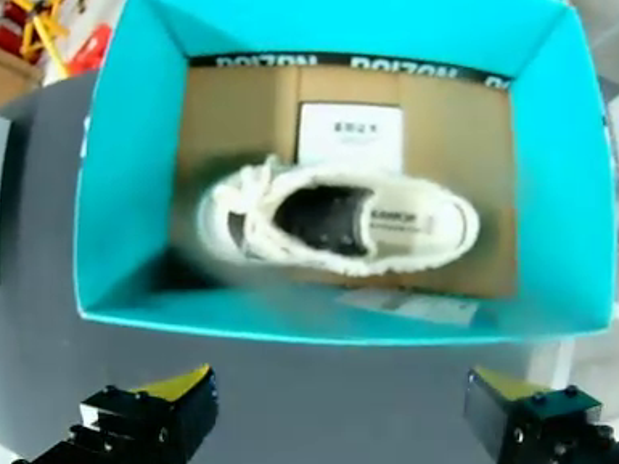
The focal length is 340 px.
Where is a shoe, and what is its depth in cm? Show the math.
Pixel: (332, 219)
Edges: (332, 272), (344, 170)
Size in the image = √((344 − 332)² + (272 − 170)²) = 103 px
Actual size ≈ 8.5 cm
Distance = focal length × actual size / size in the image = 340 × 8.5 / 103 = 28.1 cm
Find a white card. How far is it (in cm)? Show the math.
Pixel: (338, 132)
Edges: (300, 132), (403, 140)
Size in the image = √((403 − 300)² + (140 − 132)²) = 103 px
Actual size ≈ 11.0 cm
Distance = focal length × actual size / size in the image = 340 × 11.0 / 103 = 36.3 cm
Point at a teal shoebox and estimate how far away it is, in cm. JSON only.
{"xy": [203, 15], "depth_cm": 24.9}
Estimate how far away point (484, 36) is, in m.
0.262
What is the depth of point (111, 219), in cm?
23.2
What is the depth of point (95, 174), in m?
0.205
